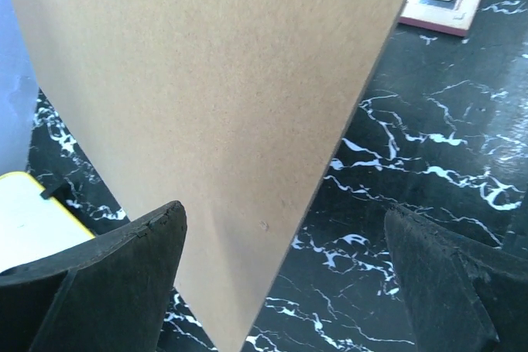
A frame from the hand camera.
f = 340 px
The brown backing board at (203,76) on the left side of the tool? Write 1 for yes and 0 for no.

1

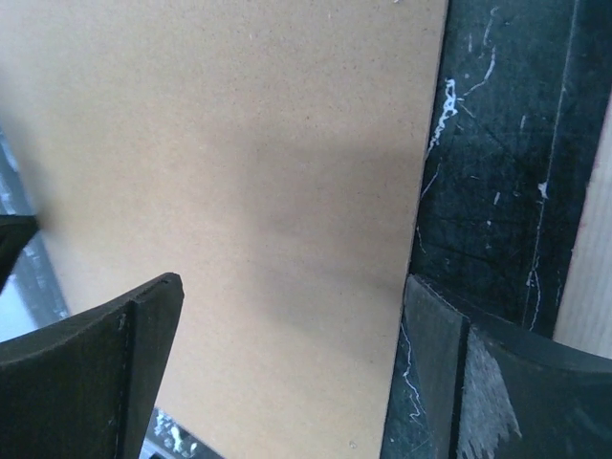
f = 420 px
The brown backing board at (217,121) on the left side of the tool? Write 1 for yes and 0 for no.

1

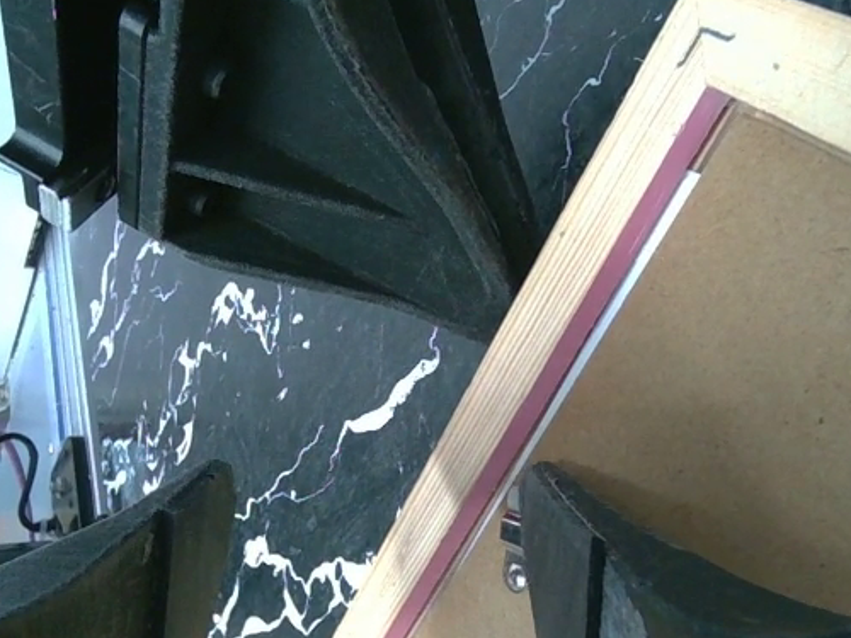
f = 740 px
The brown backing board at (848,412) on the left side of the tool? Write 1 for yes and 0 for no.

0

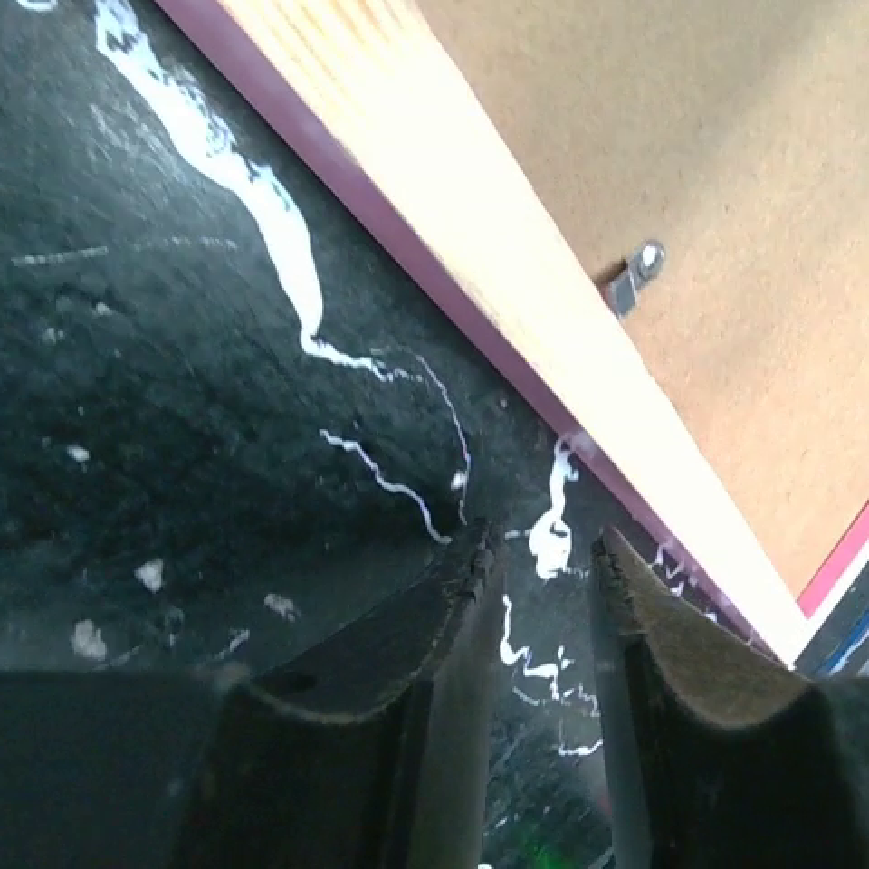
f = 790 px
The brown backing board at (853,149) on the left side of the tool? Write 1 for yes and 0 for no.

0

